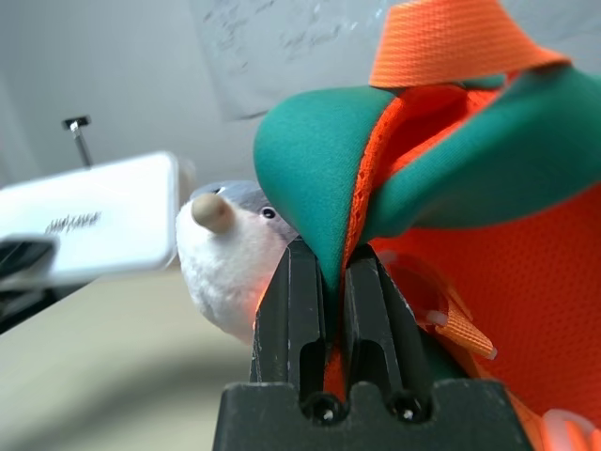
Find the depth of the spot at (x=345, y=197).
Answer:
10 centimetres
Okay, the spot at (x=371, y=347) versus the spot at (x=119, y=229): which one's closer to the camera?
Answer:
the spot at (x=371, y=347)
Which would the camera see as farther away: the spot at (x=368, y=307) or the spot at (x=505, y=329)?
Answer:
the spot at (x=505, y=329)
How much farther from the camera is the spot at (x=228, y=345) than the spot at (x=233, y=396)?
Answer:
40 centimetres
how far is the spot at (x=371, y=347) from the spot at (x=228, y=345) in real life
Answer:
41 centimetres
